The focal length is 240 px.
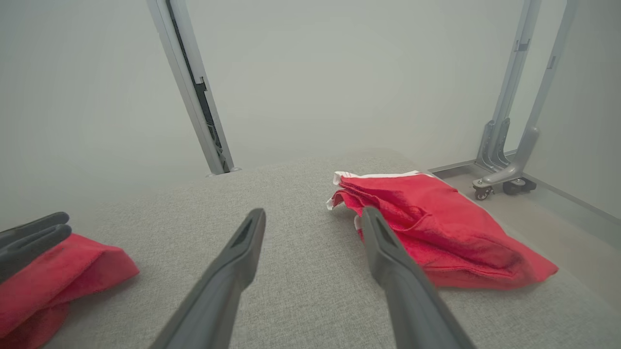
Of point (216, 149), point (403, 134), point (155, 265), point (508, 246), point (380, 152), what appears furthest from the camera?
point (403, 134)

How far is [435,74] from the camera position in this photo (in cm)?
74.0

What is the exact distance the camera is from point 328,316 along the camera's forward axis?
0.187 meters

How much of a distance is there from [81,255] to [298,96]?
1.992 ft

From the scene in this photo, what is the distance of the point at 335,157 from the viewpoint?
44.9cm

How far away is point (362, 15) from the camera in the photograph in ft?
2.006

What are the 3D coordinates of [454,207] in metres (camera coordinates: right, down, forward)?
(0.142, 0.013, 0.234)

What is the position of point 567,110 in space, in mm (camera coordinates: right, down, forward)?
(739, -239, 647)

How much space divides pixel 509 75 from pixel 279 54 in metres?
0.792

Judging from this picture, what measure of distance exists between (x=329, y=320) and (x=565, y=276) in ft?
0.695

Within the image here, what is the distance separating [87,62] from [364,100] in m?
0.701

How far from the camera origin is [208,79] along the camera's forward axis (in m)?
0.607

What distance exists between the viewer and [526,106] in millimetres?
816

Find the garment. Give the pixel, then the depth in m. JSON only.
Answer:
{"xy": [48, 281], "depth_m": 0.176}

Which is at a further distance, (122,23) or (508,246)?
(122,23)

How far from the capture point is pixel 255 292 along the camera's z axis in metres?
0.209

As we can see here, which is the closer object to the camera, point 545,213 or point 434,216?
point 434,216

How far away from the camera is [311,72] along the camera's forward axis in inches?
25.77
